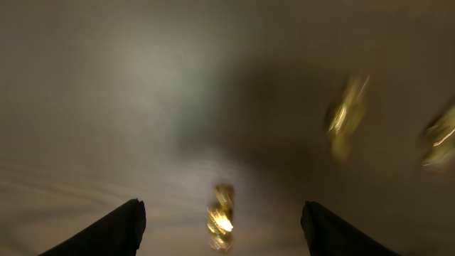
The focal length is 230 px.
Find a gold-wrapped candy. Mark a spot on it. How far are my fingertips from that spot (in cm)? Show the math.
Where the fingertips would meet: pixel (227, 201), depth ≈ 9.9 cm
Gold-wrapped candy: pixel (220, 226), depth ≈ 20.2 cm
Ahead = object depth - fingertip depth = 20.2 - 9.9 = 10.3 cm
Right of the fingertips ≈ -0.5 cm
Down from the fingertips ≈ 5.3 cm
Distance = √(ahead² + right² + down²) = √(10.3² + (-0.5)² + 5.3²) = 11.6 cm
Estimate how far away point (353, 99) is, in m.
0.183
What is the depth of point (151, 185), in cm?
19.7
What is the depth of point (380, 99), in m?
0.183
